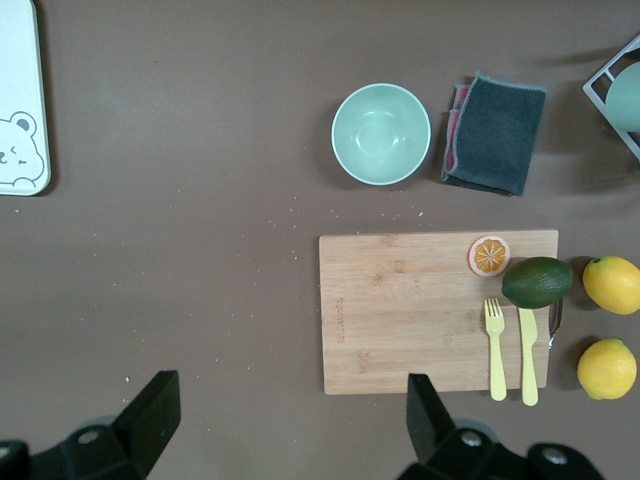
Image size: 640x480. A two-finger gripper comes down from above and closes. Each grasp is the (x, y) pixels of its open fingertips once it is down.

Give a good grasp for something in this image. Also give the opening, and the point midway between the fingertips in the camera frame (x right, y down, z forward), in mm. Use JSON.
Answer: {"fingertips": [[512, 309], [552, 251]], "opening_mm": 90, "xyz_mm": [274, 51, 503]}

